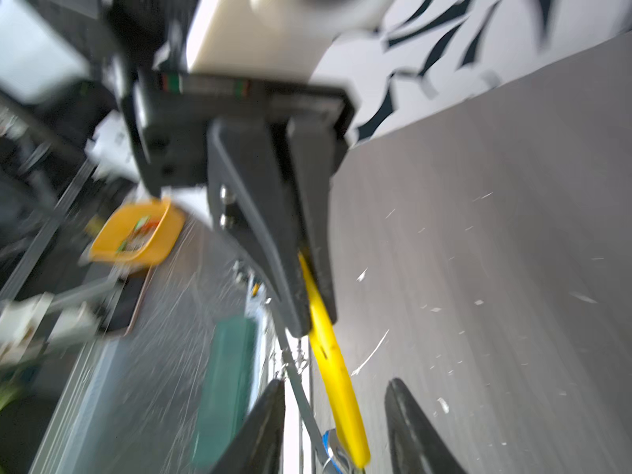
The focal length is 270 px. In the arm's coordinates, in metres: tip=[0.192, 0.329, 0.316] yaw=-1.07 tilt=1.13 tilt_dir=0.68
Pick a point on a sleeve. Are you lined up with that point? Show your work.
Sleeve: at (336, 369)
Where the gripper would land if lowered straight down: (334, 392)
Error right in the picture: about 0.002 m
Error up in the picture: about 0.007 m
Picture right, in the arm's axes = (cos(yaw), sin(yaw)) = (cos(-1.07), sin(-1.07)) = (0.480, -0.877)
Picture up, in the arm's axes = (-sin(yaw), cos(yaw)) = (0.877, 0.480)
Move = error right * picture right + error up * picture up = 0.002 * (0.480, -0.877) + 0.007 * (0.877, 0.480) = (0.007, 0.002) m
Goal = tip + move = (0.192, 0.329) + (0.007, 0.002) = (0.199, 0.331) m
Length of the move = sqrt(0.007^2 + 0.002^2) = 0.007 m
Lined up (within 0.02 m)? 0.007 < 0.02, so yes
